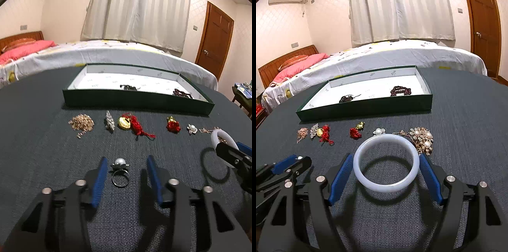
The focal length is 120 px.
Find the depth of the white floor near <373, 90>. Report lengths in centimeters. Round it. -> about 32 cm
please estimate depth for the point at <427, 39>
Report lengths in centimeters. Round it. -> about 137 cm
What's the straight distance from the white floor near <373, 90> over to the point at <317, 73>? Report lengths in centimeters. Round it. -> about 55 cm
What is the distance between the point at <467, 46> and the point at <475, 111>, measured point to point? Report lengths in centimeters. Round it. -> about 210 cm
